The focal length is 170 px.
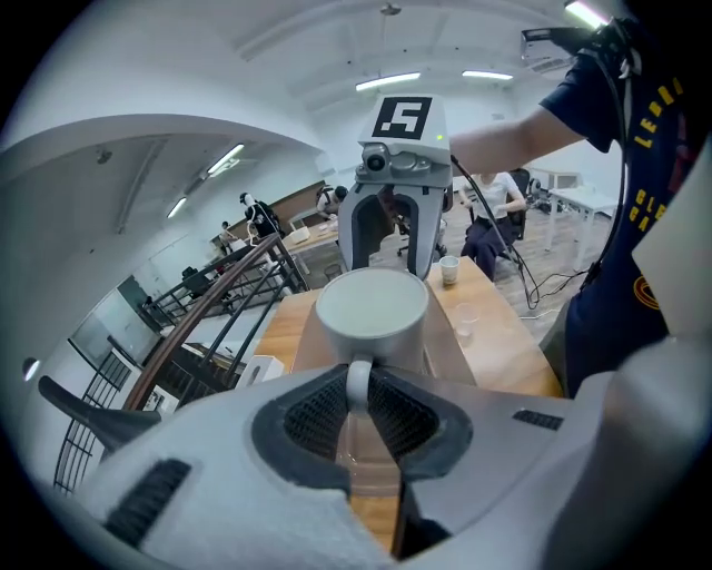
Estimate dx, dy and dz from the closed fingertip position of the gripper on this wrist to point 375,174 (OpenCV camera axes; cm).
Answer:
(1.4, -16.4, 4.1)

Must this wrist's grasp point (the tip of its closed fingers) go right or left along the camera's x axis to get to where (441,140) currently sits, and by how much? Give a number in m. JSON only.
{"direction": "right", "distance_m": 0.068}

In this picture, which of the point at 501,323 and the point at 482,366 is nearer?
the point at 482,366

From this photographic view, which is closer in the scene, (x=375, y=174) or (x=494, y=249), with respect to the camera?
(x=375, y=174)

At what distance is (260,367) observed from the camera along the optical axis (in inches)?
19.56

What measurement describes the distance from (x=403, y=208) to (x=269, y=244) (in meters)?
1.514

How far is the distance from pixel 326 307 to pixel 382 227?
0.429 ft

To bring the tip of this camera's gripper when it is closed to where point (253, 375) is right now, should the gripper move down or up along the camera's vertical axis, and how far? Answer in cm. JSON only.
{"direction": "down", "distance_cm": 25.6}

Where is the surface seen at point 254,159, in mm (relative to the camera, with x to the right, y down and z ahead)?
(-2780, -3473, 3623)

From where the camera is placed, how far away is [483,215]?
1.254m

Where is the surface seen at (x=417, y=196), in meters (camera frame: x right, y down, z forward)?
(0.059, -0.082, 0.140)

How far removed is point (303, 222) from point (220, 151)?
2974 millimetres

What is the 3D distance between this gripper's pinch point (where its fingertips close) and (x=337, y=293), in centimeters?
5.6

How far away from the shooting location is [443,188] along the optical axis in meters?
0.131

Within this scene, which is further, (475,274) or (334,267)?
(334,267)

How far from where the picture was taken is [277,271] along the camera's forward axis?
5.971ft

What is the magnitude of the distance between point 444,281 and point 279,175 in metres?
5.383

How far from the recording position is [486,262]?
117.6 centimetres

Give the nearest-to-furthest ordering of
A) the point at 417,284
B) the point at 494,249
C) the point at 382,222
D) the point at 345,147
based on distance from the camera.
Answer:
the point at 417,284 → the point at 382,222 → the point at 494,249 → the point at 345,147

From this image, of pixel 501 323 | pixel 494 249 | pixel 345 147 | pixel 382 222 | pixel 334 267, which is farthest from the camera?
pixel 345 147

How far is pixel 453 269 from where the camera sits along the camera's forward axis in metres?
0.571

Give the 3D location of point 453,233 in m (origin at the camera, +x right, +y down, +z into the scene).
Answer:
(1.628, -0.838, 2.457)

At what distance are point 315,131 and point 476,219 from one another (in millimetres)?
4241

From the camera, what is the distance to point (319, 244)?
1.778 meters

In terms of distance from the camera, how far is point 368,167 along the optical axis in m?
0.146

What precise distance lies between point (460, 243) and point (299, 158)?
4527 millimetres

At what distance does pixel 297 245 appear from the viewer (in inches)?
72.81
